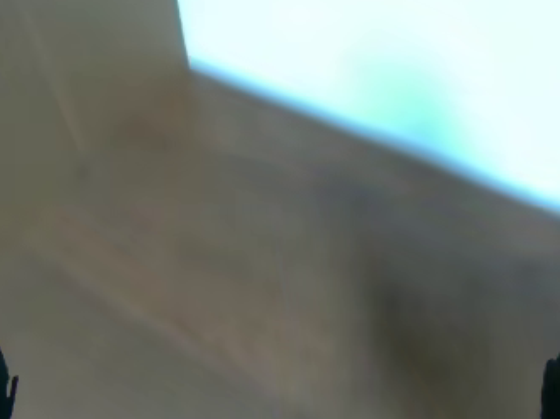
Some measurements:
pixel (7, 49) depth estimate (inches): 20.2
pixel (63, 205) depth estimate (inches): 26.5
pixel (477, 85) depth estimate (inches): 23.1
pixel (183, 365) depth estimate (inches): 21.9
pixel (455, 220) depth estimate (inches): 25.8
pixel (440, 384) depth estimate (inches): 21.4
